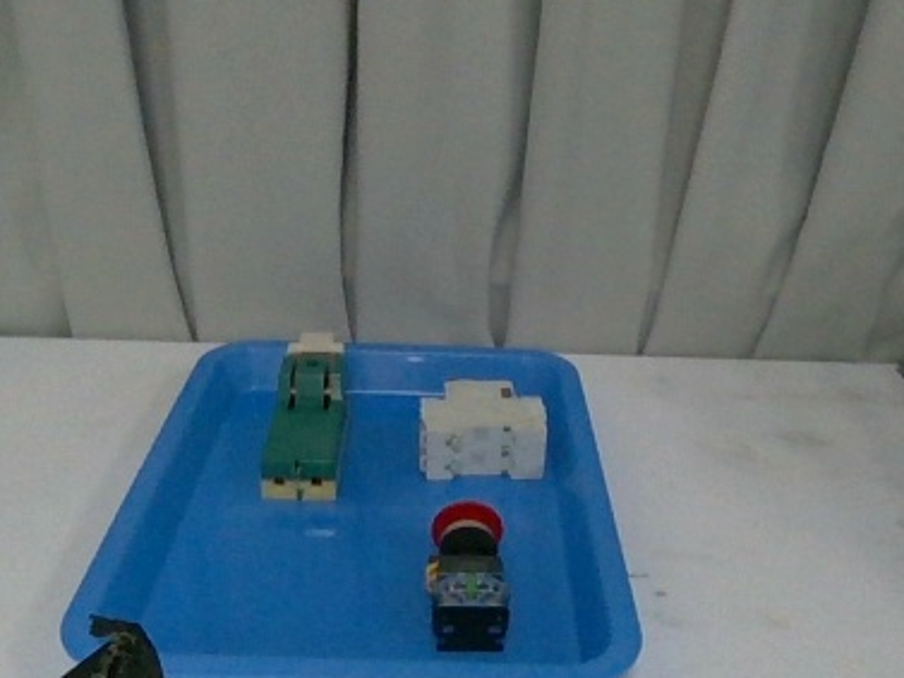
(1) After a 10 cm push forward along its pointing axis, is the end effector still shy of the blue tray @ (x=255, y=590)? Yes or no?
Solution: yes
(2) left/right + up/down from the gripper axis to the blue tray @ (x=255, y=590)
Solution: The gripper should go 10.4 cm left and 24.1 cm down.
